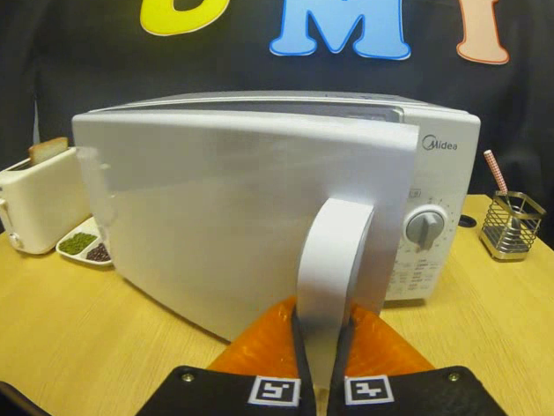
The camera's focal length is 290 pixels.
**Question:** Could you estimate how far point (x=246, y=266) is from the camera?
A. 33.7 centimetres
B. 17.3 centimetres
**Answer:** B

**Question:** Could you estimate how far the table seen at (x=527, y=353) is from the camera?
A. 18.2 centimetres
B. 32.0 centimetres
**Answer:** A

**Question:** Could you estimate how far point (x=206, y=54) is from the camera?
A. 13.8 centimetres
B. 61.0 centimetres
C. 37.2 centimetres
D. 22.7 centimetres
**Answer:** B

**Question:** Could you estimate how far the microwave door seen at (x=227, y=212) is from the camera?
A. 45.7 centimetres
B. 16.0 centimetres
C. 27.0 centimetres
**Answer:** B

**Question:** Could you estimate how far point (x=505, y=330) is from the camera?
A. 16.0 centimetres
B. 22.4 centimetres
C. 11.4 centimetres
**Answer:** B

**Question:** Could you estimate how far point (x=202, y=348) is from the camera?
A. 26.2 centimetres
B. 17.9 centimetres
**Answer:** A

